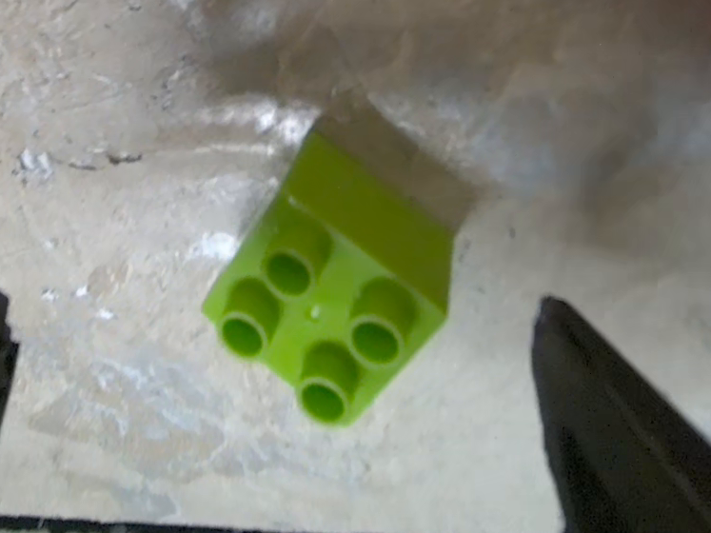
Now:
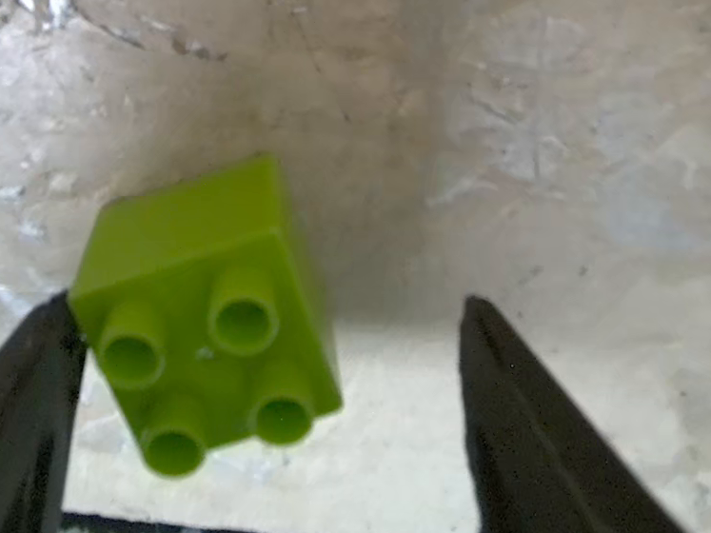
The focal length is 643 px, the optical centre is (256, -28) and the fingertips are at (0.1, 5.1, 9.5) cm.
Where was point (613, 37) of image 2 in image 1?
[395, 19]
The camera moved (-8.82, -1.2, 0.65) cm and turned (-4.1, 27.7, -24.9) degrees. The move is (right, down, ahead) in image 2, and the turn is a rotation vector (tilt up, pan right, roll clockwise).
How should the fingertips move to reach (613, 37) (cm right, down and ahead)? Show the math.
In image 1: (395, 19)
Lens distortion: small
With the camera's turn undone = (395, 19) rotated by (4.1, -27.7, 24.9) degrees = (64, -40)
Disparity in x = 64 - 613 = -549 px
Pixels from centre = 64 - 256 = -192 px
Depth = (focal length · move right - pixels from centre · move ahead) / disparity = (643 · (-8.82) - (-192) · 0.65) / (-549) = (-5671.26 - (-124.8)) / (-549) = -5546.46 / (-549) = 10.1 cm
Right of the camera = (x - centre x) · depth / focal length = (613 - 256) · 10.1 / 643 = 5.6 cm
Down from the camera = (y - centre y) · depth / focal length = (37 - (-28)) · 10.1 / 643 = 1.0 cm
Offset = (right, down, depth) - fingertips = (5.6, 1.0, 10.1) - (0.1, 5.1, 9.5) = (5.5, -4.1, 0.6) cm
Would closing now pinch that exact spot? no
